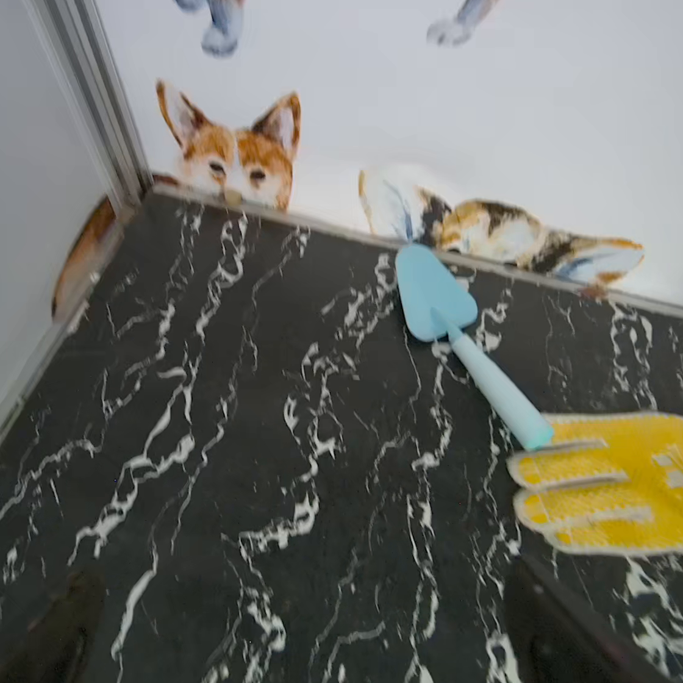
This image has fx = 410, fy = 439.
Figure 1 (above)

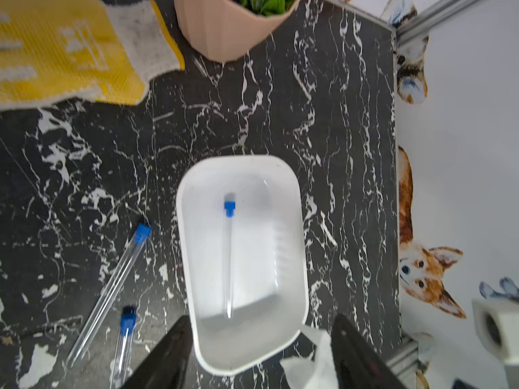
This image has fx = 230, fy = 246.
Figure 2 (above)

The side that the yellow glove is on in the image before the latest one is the right.
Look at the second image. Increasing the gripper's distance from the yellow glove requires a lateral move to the right.
